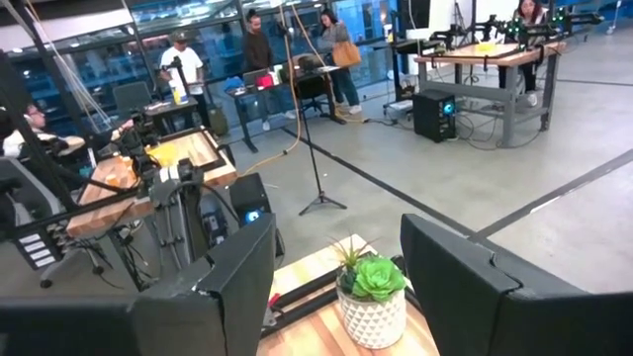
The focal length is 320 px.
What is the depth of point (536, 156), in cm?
293.4
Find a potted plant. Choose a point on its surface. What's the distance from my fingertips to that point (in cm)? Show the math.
Where the fingertips would meet: at (346, 230), depth ≈ 10.9 cm
Potted plant: at (370, 280), depth ≈ 59.9 cm
Ahead = object depth − fingertip depth = 59.9 − 10.9 = 49.0 cm
Right of the fingertips ≈ 9.2 cm
Down from the fingertips ≈ 17.7 cm
Distance = √(ahead² + right² + down²) = √(49.0² + 9.2² + 17.7²) = 52.9 cm
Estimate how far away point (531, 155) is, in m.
2.972
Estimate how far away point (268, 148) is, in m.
4.573
